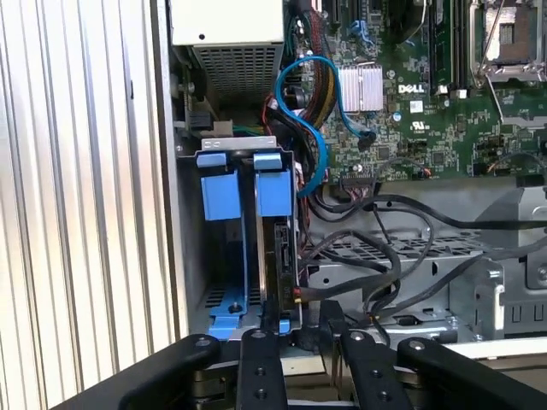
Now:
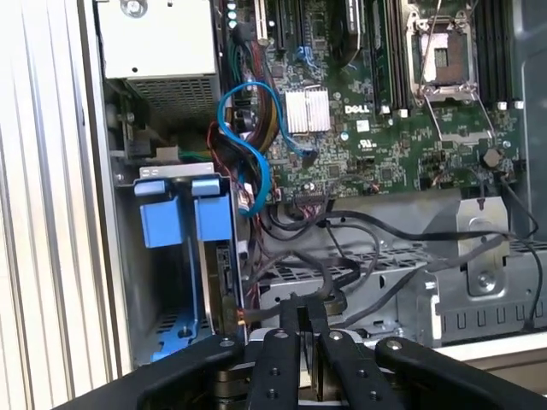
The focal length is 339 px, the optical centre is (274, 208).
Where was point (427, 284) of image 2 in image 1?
[492, 273]
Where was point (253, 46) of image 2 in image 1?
[312, 17]
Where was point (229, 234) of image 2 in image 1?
[289, 210]
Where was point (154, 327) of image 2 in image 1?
[202, 302]
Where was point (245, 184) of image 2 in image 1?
[295, 163]
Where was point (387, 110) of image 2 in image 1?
[445, 90]
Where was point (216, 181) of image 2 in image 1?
[278, 155]
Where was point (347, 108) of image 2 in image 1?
[401, 87]
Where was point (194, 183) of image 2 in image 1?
[255, 156]
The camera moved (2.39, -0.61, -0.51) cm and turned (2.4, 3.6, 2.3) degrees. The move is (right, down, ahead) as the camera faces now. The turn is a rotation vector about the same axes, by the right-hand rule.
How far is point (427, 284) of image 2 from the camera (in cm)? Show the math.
Match in image 1: (492, 273)
Lens distortion: small
With the camera's turn undone = (492, 273) rotated by (-2.4, -3.6, -2.3) degrees = (467, 277)
Shift in x = 467 - 427 = 40 px
Pixels from centre = 467 - 274 = 193 px
Depth = (focal length · move right - pixels from centre · move ahead) / shift = (339 · 2.39 - 193 · (-0.51)) / 40 = (810.21 - (-98.43)) / 40 = 908.64 / 40 = 22.7 cm
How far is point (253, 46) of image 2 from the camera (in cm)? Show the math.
Match in image 1: (312, 17)
Lens distortion: small
With the camera's turn undone = (312, 17) rotated by (-2.4, -3.6, -2.3) degrees = (283, 35)
Shift in x = 283 - 253 = 30 px
Pixels from centre = 283 - 274 = 9 px
Depth = (focal length · move right - pixels from centre · move ahead) / shift = (339 · 2.39 - 9 · (-0.51)) / 30 = (810.21 - (-4.59)) / 30 = 814.8 / 30 = 27.2 cm
